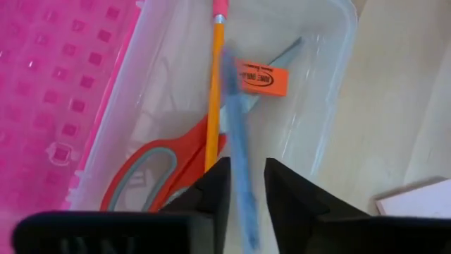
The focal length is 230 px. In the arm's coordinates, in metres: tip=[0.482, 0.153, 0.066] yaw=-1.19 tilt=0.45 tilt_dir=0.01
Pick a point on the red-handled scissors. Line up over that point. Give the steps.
Red-handled scissors: pixel (185, 147)
Going straight down, the gripper lands at: (225, 159)
Offset right in the image ≈ -0.030 m
Offset up in the image ≈ 0.009 m
Image right, in the arm's axes = (cos(yaw), sin(yaw)) = (cos(-1.19), sin(-1.19)) = (0.372, -0.928)
Image up, in the arm's axes = (-sin(yaw), cos(yaw)) = (0.928, 0.372)
Move = offset right · image right + offset up · image up = -0.030 · (0.372, -0.928) + 0.009 · (0.928, 0.372) = (-0.003, 0.031) m
Goal = tip + move = (0.482, 0.153) + (-0.003, 0.031) = (0.479, 0.184) m
Length of the move = √((-0.003)² + 0.031²) = 0.031 m
Lined up already (within 0.02 m)? 0.031 ≥ 0.02, so no
